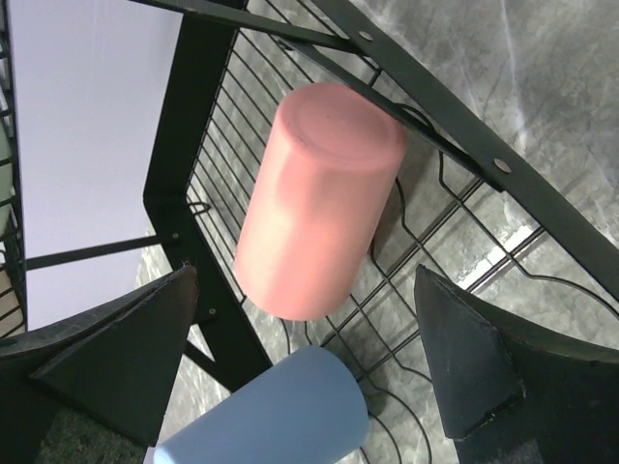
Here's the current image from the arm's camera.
From where the camera stands, is pixel (466, 275) or pixel (362, 394) closer?
pixel (466, 275)

Estimate the distance from the camera to pixel (115, 424). Measure in m. Just the number.
0.093

depth from camera for pixel (439, 238)
Measure in m. Just the number.
0.237

Length of the straight line joining pixel (115, 424) and pixel (362, 394), in m? Just the number.
0.211

Measure pixel (466, 275) to pixel (293, 58), straight line. Measure in m. Just the number.
0.214

Is it the case that pixel (268, 298) lies farther from the camera than pixel (293, 58)? True or false?
false

